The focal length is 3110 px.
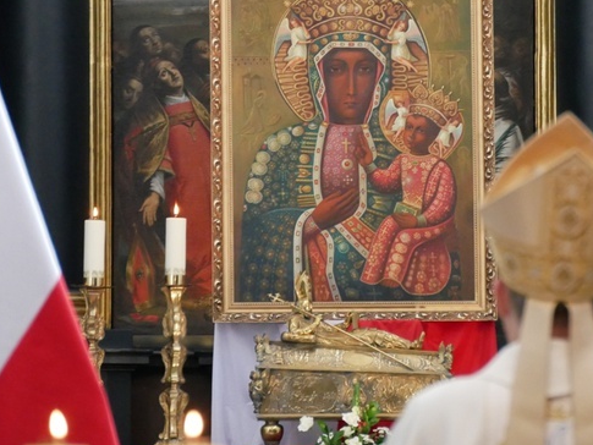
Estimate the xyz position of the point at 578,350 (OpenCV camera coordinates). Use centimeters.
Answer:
(55, 25, 603)

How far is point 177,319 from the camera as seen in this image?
43.4 feet

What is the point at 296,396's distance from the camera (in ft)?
45.8

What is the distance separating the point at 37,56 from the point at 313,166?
5.75 ft

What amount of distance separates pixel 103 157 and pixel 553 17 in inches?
103

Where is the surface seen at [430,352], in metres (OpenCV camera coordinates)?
(0.62, 0.60, 14.26)

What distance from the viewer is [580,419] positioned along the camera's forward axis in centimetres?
597

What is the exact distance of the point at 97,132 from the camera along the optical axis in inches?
680

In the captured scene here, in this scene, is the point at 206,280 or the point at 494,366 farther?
the point at 206,280

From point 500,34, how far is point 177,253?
16.4 feet

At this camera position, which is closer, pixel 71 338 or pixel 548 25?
pixel 71 338

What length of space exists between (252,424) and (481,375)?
9.68 metres

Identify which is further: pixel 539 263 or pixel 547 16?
pixel 547 16

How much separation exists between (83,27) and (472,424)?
11.4m

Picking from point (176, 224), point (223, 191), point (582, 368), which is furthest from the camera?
point (223, 191)

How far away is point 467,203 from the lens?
1613 cm

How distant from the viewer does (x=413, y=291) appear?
1589 cm

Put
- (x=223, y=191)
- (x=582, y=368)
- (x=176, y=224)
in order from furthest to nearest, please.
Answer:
(x=223, y=191), (x=176, y=224), (x=582, y=368)

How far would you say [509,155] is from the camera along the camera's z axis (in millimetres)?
17576

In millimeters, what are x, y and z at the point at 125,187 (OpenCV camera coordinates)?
(-962, -196, 17514)

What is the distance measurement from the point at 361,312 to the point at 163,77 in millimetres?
2511

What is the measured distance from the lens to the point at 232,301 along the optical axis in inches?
614

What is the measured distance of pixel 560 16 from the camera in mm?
17082
